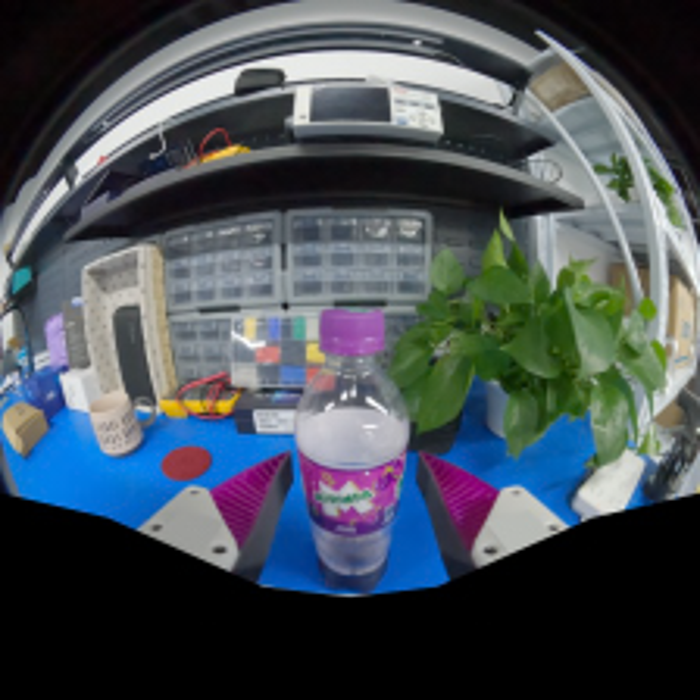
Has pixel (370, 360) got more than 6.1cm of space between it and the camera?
yes
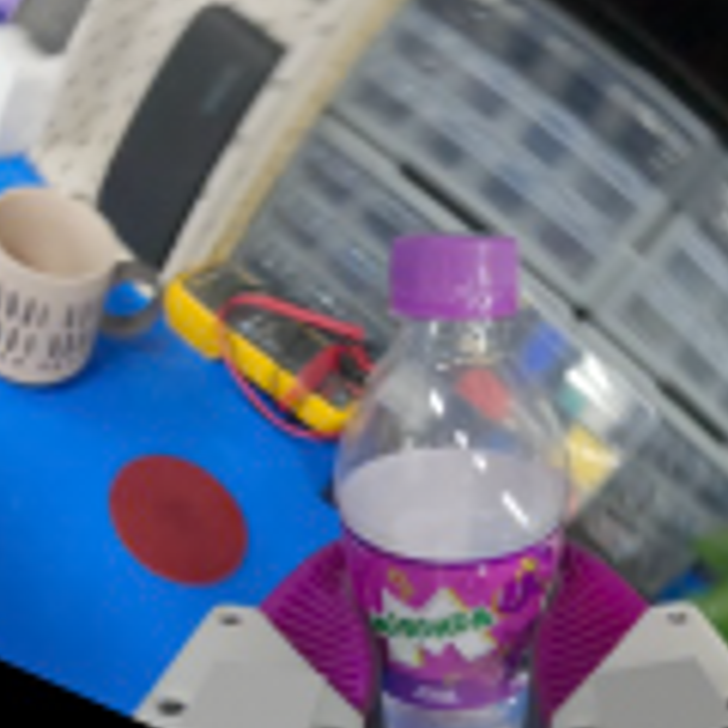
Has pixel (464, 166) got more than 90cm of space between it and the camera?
no
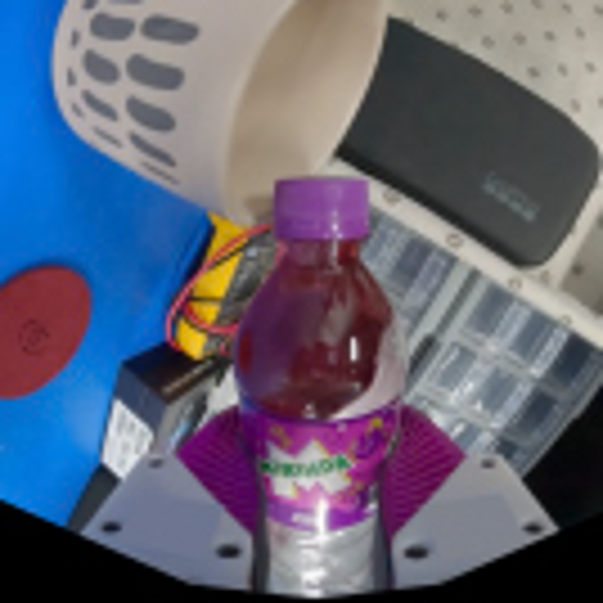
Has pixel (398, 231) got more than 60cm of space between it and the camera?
no
